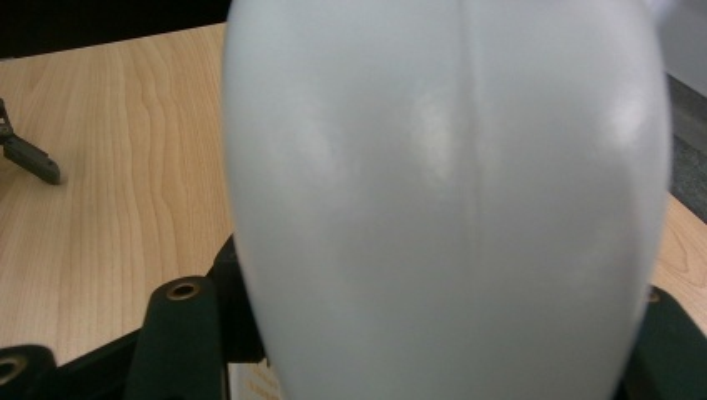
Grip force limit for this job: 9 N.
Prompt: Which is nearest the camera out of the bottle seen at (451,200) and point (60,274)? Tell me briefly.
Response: the bottle seen at (451,200)

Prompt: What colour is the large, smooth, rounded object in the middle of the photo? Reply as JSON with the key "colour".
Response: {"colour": "white"}

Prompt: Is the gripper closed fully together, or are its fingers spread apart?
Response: The gripper's fingers are spread apart.

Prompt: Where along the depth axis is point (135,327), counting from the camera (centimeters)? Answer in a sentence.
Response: Point (135,327) sits about 22.2 centimetres away.

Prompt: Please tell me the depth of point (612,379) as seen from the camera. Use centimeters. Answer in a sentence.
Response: It's roughly 5.8 centimetres from the lens.

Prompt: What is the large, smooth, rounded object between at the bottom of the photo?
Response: It is between the dark gripper fingers.

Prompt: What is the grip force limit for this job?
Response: The grip force limit for this job is 9 N.

